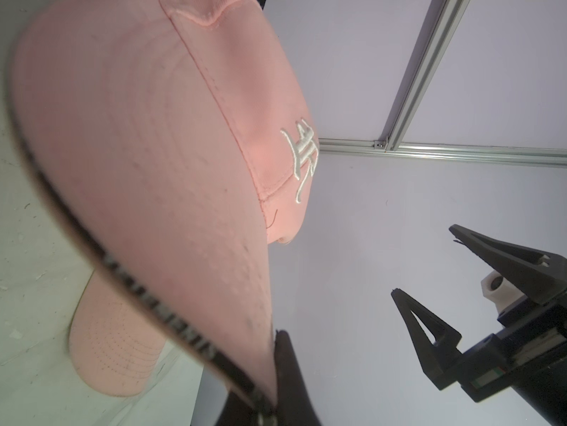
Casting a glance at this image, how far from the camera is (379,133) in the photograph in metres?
0.695

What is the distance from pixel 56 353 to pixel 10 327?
0.160ft

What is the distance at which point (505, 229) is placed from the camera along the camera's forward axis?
0.615m

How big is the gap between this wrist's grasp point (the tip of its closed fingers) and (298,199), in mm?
103

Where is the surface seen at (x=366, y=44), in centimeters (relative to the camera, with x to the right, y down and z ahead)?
(16.7, -31.8, 48.7)

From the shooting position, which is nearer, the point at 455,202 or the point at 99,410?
the point at 99,410

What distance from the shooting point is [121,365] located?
219mm

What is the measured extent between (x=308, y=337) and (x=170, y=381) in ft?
1.020

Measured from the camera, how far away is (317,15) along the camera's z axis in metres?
0.451

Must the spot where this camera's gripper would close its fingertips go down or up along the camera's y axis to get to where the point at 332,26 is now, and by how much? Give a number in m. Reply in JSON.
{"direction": "up", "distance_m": 0.389}

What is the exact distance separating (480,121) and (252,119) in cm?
70.3

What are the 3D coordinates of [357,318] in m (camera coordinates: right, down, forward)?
(0.173, 0.233, 0.579)

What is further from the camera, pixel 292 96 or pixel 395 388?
pixel 395 388

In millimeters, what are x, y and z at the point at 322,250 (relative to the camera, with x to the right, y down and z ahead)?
(101, 94, 646)

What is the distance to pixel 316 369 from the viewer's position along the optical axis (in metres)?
0.550

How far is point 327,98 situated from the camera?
2.014 feet

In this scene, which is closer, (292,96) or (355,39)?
(292,96)

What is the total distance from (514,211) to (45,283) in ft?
2.917

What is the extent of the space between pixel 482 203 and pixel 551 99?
0.772 feet

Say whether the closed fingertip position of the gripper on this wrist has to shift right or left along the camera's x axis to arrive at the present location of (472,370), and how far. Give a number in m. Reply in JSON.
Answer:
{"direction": "right", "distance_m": 0.169}

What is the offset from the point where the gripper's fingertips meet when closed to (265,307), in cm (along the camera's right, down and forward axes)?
(-0.2, -1.6, -0.5)

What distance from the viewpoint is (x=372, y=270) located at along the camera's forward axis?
614 millimetres

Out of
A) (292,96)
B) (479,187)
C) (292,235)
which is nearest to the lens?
(292,96)

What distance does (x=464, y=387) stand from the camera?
22.3 cm

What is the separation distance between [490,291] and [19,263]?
394 mm

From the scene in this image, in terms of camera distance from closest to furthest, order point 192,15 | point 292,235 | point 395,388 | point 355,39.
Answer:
point 192,15 < point 292,235 < point 355,39 < point 395,388

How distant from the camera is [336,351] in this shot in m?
0.558
